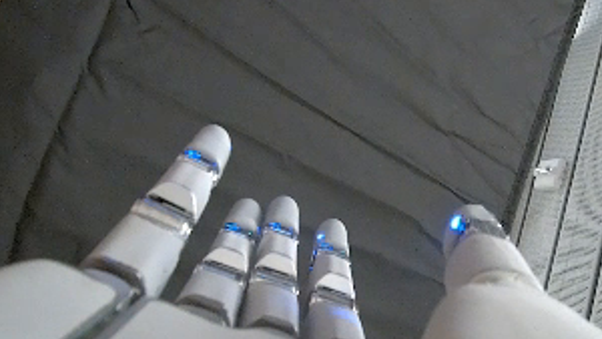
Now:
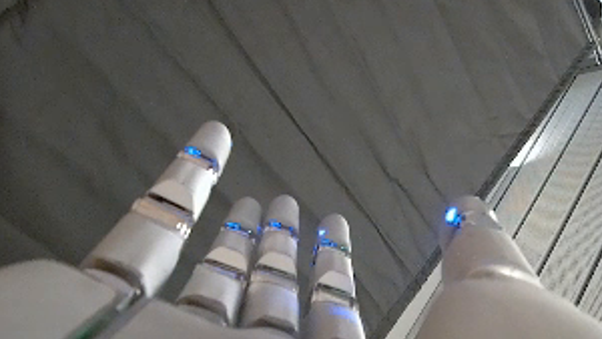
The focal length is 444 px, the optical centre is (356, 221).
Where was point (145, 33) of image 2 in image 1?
[171, 105]
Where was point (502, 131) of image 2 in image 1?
[546, 30]
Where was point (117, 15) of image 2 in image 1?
[141, 101]
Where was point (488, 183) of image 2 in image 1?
[547, 92]
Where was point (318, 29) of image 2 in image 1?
[325, 18]
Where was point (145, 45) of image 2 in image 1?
[176, 117]
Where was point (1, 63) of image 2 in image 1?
[63, 195]
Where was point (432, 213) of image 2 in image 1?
[497, 151]
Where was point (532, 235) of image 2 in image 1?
out of view
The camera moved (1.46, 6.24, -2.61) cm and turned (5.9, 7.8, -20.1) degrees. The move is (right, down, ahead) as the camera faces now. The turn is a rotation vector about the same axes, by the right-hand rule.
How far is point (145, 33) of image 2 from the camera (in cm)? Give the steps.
Match in image 1: (171, 105)
Lens distortion: small, but non-square pixels can throw off triangulation
Depth ≈ 61.7 cm
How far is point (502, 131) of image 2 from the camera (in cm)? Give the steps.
Match in image 1: (546, 30)
Lens distortion: small, but non-square pixels can throw off triangulation
Depth ≈ 109.0 cm
